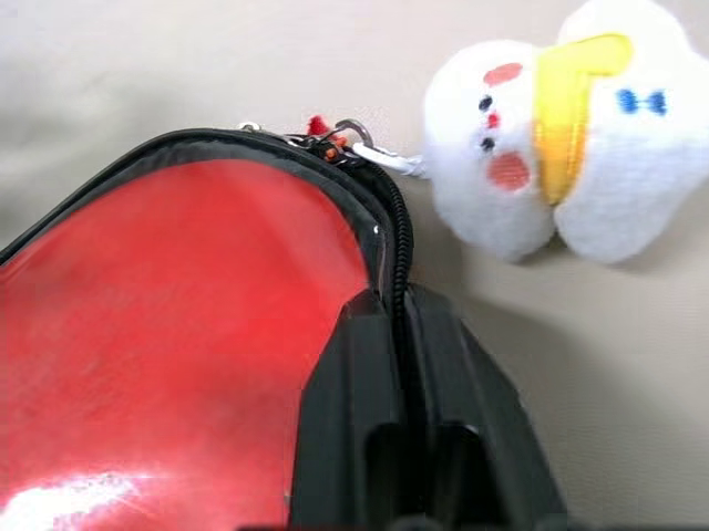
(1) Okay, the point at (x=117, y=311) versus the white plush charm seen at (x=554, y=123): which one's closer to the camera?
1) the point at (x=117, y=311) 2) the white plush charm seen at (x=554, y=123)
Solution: 2
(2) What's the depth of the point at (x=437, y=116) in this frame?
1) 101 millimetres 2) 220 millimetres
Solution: 1
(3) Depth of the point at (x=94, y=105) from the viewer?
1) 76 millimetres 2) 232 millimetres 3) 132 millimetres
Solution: 2
